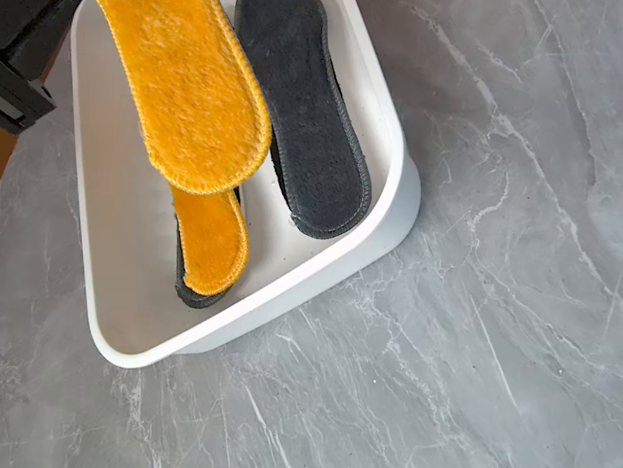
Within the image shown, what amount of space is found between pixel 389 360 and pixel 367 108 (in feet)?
0.566

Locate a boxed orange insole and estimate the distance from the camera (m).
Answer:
[214,236], 0.380 m

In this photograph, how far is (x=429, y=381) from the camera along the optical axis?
0.296m

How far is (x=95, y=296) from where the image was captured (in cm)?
37.3

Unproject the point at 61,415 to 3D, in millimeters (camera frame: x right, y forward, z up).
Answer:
(-210, 478, -147)

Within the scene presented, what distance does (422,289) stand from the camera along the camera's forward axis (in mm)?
312

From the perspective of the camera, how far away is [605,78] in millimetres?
276

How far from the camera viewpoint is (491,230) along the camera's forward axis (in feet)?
0.968

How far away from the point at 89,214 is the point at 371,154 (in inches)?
8.44

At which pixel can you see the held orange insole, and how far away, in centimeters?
(156, 3), 27.1 centimeters

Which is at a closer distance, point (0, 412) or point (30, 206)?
point (0, 412)

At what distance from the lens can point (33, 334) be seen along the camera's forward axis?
20.90 inches

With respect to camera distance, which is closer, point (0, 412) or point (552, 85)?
point (552, 85)

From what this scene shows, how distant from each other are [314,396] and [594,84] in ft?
0.865

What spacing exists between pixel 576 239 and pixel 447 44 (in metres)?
0.165

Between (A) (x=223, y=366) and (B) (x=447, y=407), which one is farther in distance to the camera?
(A) (x=223, y=366)

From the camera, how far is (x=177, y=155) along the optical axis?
265mm

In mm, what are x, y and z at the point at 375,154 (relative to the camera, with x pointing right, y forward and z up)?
(50, 353, 54)

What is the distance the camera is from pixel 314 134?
365 mm

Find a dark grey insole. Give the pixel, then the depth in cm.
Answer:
(305,101), 37.8 cm
